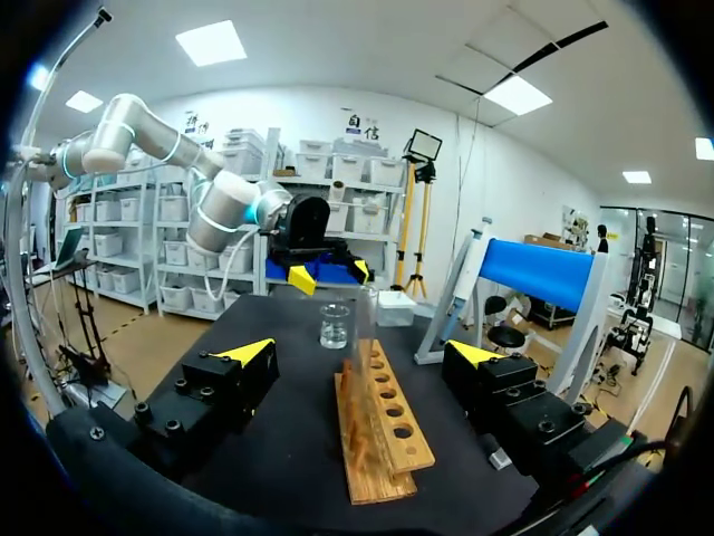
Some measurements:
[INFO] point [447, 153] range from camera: 2.48 m
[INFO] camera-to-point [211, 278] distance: 2.07 m
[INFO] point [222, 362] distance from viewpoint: 0.07 m
